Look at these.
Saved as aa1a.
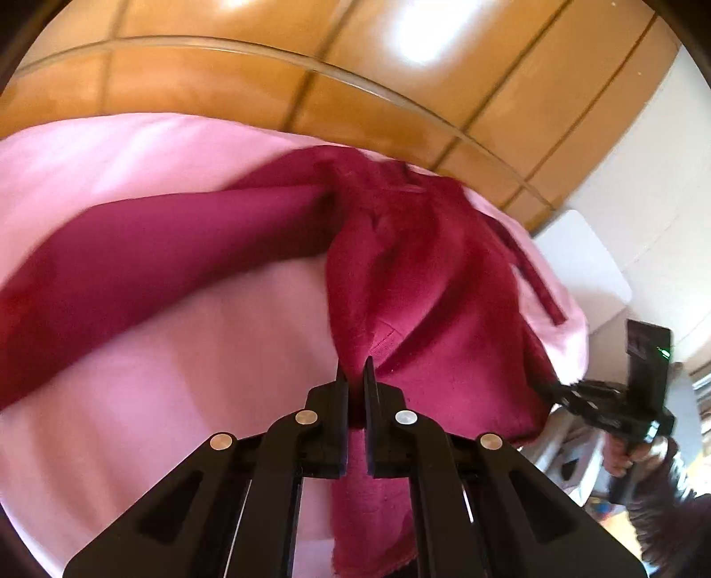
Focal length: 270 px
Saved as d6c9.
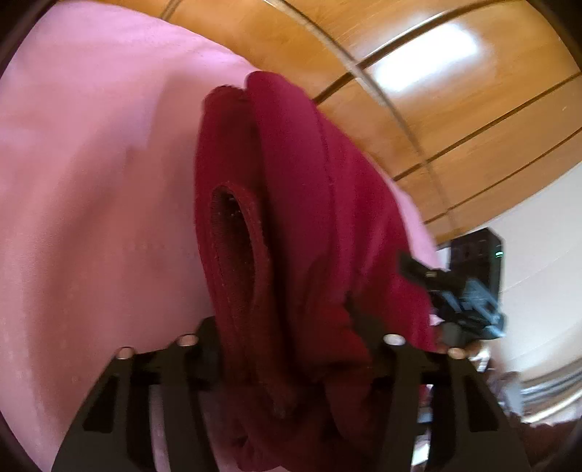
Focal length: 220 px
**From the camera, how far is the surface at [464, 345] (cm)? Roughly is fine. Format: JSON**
{"answer_cm": 18}

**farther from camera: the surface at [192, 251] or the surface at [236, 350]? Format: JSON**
{"answer": "surface at [192, 251]"}

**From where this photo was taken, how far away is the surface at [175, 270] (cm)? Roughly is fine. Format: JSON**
{"answer_cm": 10}

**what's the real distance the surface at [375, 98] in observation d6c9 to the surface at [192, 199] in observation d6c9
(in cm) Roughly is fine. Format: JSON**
{"answer_cm": 53}

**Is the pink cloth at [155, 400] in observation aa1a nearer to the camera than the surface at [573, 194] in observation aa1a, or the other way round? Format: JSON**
{"answer": "pink cloth at [155, 400] in observation aa1a"}

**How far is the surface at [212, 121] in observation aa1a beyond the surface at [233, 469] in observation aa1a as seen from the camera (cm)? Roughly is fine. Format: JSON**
{"answer_cm": 27}

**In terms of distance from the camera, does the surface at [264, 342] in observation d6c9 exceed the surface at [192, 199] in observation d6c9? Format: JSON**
{"answer": false}

